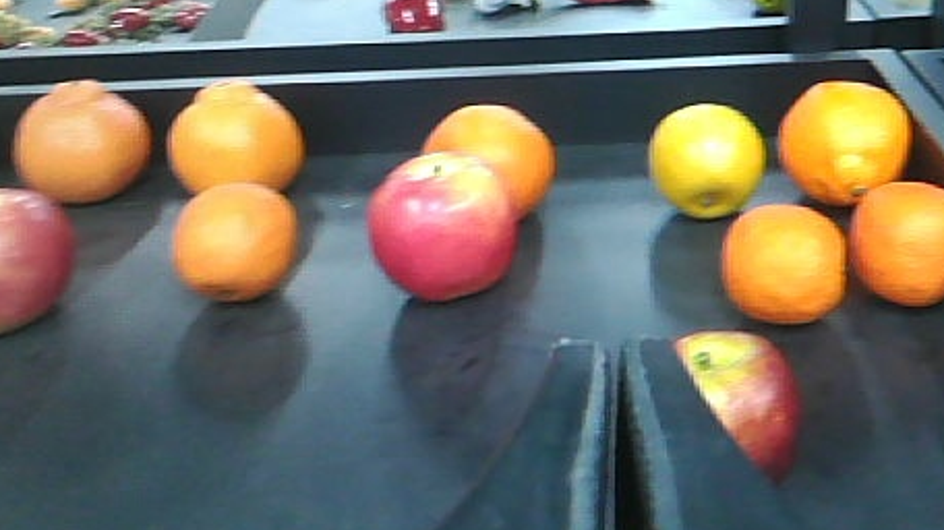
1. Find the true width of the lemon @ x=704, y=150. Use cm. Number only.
8.5
